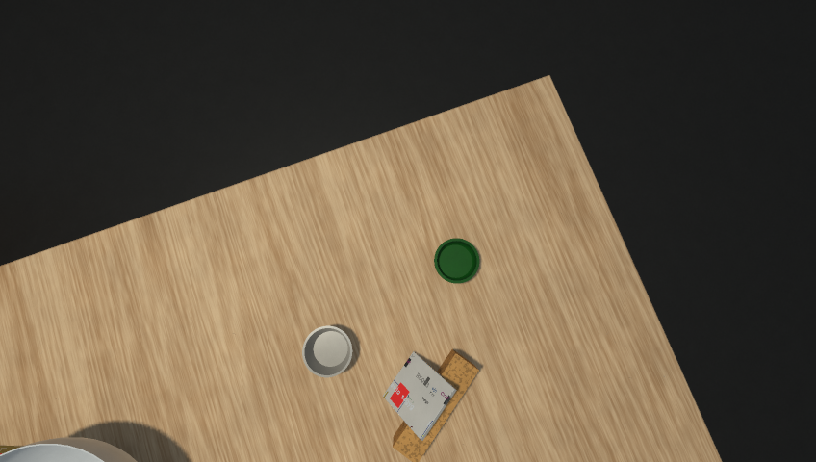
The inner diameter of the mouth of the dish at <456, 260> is 5.1 centimeters.
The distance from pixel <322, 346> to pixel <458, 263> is 20.4 centimeters.
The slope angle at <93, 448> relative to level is 84 deg.
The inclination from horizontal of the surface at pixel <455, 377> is 0 deg.
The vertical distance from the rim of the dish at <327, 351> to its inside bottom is 2.2 centimeters.
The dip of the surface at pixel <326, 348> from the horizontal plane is 0 deg.
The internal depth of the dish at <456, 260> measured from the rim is 1.3 centimeters.
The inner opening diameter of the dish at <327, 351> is 5.5 centimeters.
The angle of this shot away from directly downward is 8 deg.
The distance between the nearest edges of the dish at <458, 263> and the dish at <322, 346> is 13.6 centimeters.
